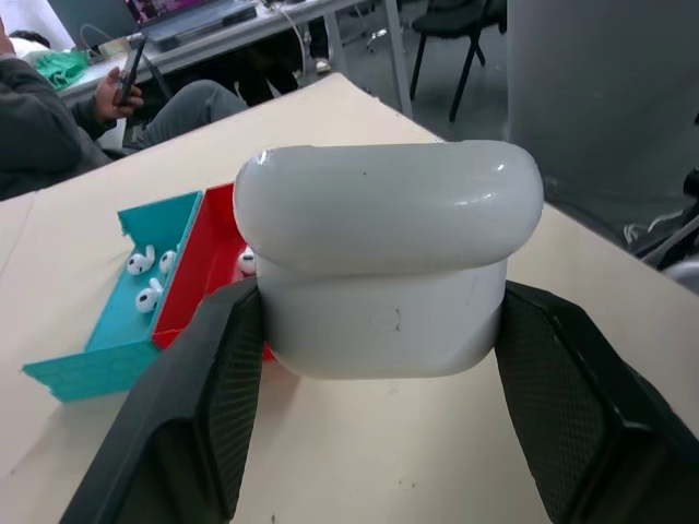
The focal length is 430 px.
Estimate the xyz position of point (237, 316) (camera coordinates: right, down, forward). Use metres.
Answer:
(-0.020, 0.010, 0.080)

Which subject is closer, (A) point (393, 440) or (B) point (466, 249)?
(B) point (466, 249)

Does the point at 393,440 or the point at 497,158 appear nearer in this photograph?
the point at 497,158

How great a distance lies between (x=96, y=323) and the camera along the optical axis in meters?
0.32

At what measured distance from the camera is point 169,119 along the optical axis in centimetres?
98.8

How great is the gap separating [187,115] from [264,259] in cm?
102.1

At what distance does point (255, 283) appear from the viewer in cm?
9.4

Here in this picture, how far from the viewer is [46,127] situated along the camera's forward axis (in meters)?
0.81

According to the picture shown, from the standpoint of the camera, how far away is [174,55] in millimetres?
1167

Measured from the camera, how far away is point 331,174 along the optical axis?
3.01 inches

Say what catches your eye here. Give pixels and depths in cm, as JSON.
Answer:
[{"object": "case", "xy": [387, 219], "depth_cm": 7.4}, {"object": "teal tray", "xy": [110, 355], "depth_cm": 22.7}, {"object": "seated person", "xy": [66, 121], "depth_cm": 84.5}]

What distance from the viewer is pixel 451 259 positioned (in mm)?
77

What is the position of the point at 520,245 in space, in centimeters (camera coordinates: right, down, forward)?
(3.2, -0.3, 7.8)

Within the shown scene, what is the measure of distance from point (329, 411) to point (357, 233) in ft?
0.52

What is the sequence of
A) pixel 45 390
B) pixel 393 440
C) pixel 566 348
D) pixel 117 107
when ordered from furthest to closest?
pixel 117 107, pixel 45 390, pixel 393 440, pixel 566 348

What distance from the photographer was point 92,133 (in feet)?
3.23

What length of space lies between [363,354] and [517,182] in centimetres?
4.4
